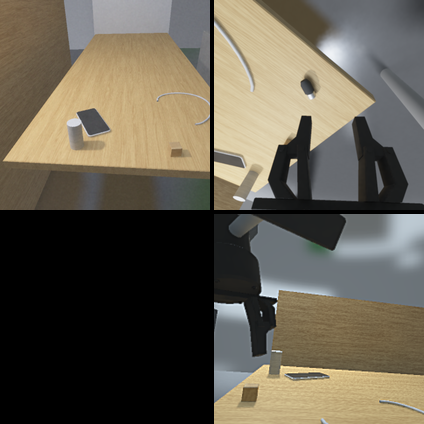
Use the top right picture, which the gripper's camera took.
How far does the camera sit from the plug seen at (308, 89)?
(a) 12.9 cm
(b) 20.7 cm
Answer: b
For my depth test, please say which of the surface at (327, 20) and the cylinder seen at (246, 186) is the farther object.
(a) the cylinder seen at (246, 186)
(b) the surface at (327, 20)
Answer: b
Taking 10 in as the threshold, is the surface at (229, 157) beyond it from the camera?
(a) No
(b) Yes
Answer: b
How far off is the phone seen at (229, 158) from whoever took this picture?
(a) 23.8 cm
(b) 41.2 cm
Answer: b
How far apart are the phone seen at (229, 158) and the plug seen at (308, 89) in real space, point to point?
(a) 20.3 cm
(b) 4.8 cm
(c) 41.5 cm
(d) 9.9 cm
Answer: c
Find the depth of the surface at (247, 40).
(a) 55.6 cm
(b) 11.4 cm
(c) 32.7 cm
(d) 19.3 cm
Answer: d
